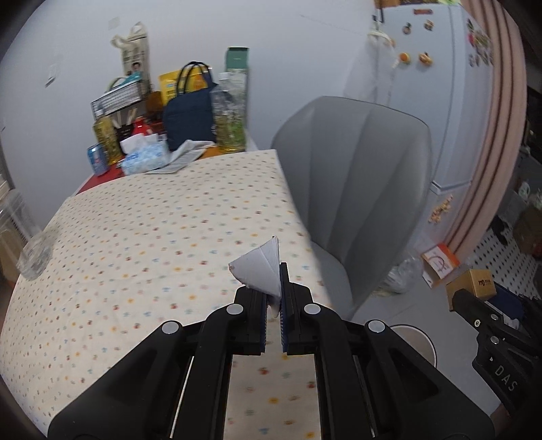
(1) What's the camera depth reading for the blue can seen at (x=98, y=158)? Measure in mm. No need to be exact.
Solution: Its depth is about 517 mm.
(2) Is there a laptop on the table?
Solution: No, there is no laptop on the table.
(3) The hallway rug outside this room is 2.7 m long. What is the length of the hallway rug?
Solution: 2.7 m
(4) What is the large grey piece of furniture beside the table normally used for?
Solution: It is a chair, normally used for sitting on.
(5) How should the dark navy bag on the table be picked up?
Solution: Lift it by its handles.
